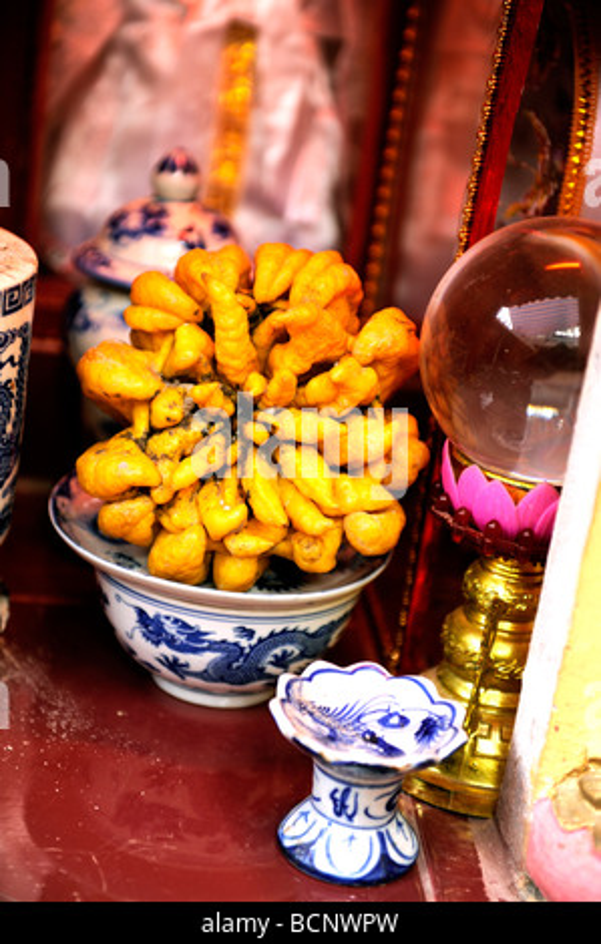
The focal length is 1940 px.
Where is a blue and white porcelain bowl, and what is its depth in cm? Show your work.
Pixel: (206, 615)
Edge pixels: (57, 531), (326, 647)
Size in pixels = √((326 - 57)² + (647 - 531)²) = 293 px
Physical size ≈ 15.2 cm
Distance = focal length · physical size / size in pixels = 1940 · 15.2 / 293 = 100.6 cm
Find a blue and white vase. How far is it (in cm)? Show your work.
Pixel: (139, 250)
Edge pixels: (67, 342), (199, 173)
Size in pixels = √((199 - 67)² + (342 - 173)²) = 214 px
Physical size ≈ 13.1 cm
Distance = focal length · physical size / size in pixels = 1940 · 13.1 / 214 = 118.8 cm
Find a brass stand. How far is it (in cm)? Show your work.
Pixel: (483, 681)
Edge pixels: (457, 812), (507, 559)
Size in pixels = √((507 - 457)² + (812 - 559)²) = 258 px
Physical size ≈ 13.1 cm
Distance = focal length · physical size / size in pixels = 1940 · 13.1 / 258 = 98.5 cm
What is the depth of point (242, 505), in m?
0.977
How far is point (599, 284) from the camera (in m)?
0.897
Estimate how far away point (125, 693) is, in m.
1.047
